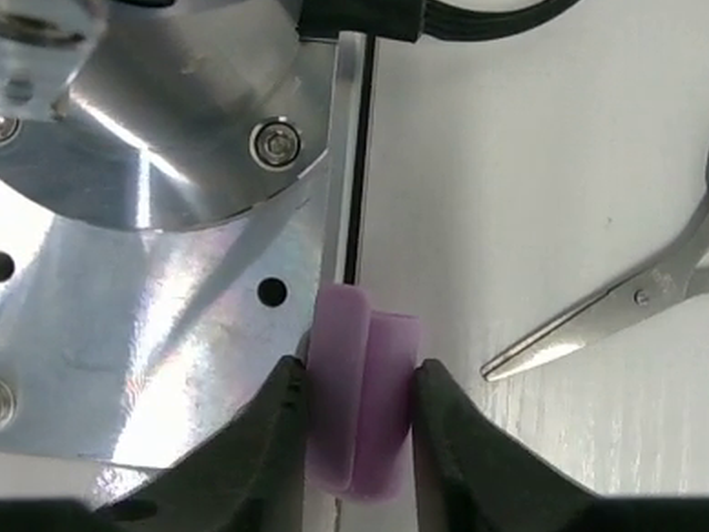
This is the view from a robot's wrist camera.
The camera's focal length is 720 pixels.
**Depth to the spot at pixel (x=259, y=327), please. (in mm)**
151 mm

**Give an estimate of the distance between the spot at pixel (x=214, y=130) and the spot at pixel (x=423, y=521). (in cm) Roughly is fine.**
8 cm

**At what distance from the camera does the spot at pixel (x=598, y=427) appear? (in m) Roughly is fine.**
0.16 m

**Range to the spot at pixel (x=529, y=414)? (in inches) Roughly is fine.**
6 in

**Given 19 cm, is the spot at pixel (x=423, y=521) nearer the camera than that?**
Yes

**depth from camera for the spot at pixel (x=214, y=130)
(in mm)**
142 mm

